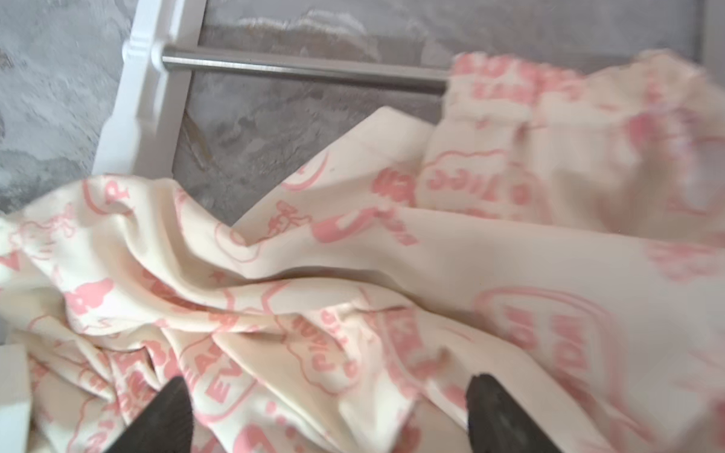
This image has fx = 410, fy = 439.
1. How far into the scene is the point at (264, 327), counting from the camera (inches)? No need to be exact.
I'd estimate 6 inches.
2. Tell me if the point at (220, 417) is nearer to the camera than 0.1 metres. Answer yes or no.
no
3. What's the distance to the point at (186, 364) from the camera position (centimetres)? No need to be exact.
The point at (186, 364) sits about 16 centimetres away.
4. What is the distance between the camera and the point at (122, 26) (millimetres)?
It's about 292 millimetres away.
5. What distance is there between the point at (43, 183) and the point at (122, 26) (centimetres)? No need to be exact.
Around 13 centimetres, point to point.
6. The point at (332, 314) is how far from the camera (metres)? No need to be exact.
Approximately 0.16 metres.
